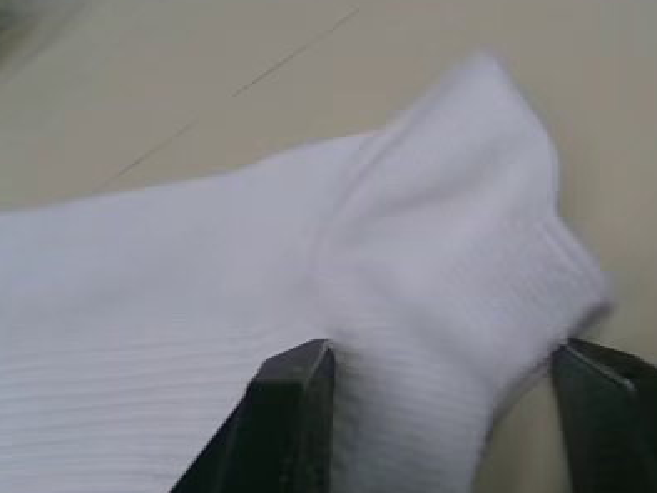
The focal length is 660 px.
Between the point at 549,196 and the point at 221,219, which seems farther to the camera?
the point at 221,219

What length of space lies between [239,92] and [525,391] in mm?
131

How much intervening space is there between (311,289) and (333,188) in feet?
0.121

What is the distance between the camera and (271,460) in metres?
0.066

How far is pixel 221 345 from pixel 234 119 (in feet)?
0.264

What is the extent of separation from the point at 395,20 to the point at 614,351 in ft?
0.426

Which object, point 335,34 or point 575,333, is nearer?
point 575,333

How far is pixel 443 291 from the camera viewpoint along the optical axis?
99 millimetres

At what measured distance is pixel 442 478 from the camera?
86 mm

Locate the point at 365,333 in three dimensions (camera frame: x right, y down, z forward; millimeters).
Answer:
(6, 13, 102)

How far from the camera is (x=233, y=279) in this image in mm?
137

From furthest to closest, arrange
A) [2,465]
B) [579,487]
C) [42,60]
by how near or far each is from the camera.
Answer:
[42,60]
[2,465]
[579,487]

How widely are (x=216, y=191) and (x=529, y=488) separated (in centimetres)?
10.1

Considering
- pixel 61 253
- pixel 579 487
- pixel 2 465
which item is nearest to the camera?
pixel 579 487

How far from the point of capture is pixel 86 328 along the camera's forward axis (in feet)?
0.479

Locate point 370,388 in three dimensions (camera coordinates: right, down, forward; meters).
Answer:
(0.006, 0.021, 0.097)

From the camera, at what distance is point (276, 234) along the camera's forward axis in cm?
14.1

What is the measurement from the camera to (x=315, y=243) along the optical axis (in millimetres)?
134

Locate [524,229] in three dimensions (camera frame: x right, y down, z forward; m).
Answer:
(0.029, -0.003, 0.098)

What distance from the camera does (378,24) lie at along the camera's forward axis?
0.624 ft

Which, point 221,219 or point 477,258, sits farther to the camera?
point 221,219

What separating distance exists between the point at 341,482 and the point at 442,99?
70 millimetres

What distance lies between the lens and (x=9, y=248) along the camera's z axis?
180 mm
